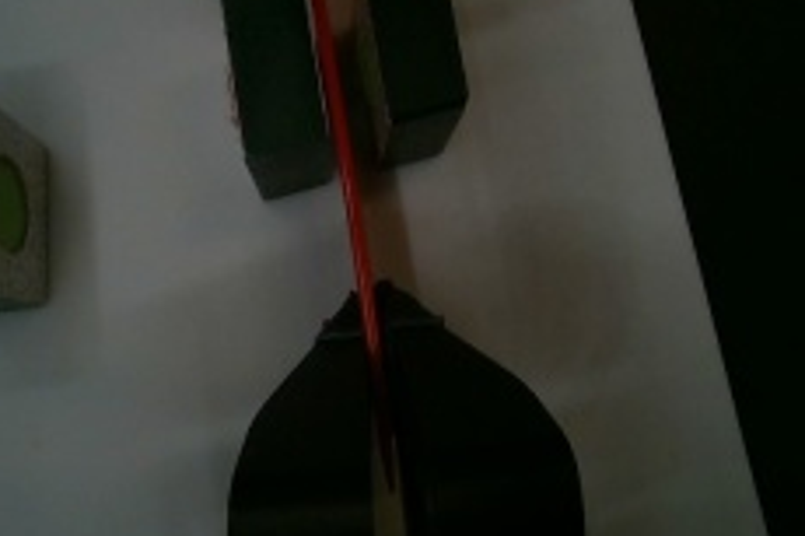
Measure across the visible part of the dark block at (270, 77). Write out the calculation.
True span ≈ 1.6 cm
Edges: (236, 83), (315, 70)
Apparent span = √((315 − 236)² + (83 − 70)²) = 80 px
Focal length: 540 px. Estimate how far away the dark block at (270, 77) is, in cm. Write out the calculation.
Distance = focal length × true span / apparent span = 540 × 1.6 / 80 = 10.8 cm
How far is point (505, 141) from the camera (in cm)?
13.4
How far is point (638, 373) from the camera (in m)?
0.13
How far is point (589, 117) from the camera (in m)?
0.14
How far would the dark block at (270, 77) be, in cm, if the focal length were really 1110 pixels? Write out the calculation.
Distance = focal length × true span / apparent span = 1110 × 1.6 / 80 = 22.2 cm
